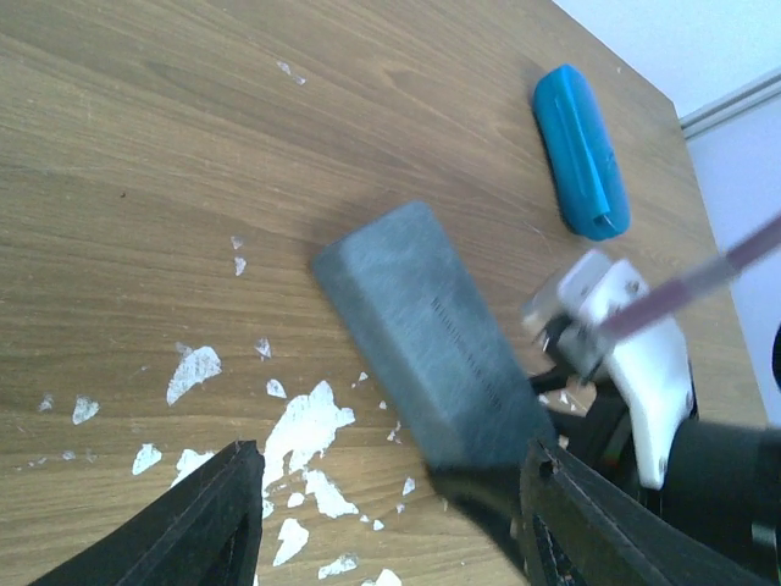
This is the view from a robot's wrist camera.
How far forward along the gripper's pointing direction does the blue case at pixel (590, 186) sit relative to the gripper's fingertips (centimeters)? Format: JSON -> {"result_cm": 31.7}
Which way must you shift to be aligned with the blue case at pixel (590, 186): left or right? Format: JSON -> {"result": "right"}
